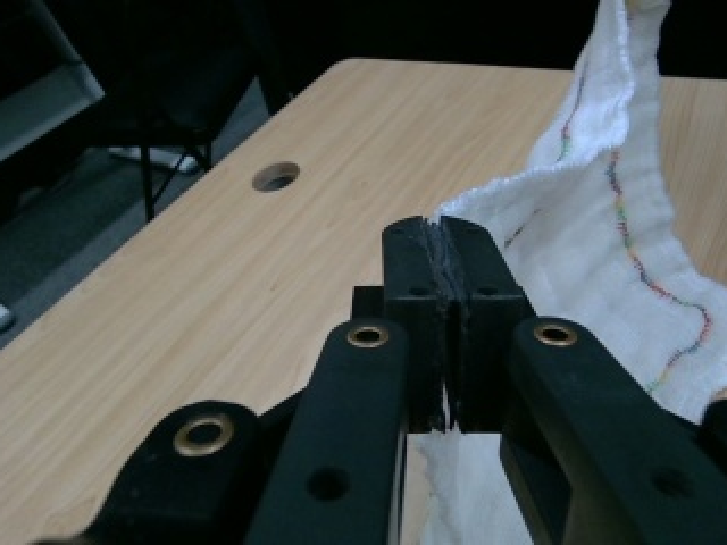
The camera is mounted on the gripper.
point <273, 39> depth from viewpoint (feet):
4.4
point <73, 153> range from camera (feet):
6.9
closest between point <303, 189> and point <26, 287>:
point <303, 189>
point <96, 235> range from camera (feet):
5.6
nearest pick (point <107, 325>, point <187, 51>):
point <107, 325>
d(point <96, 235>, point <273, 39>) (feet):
3.0
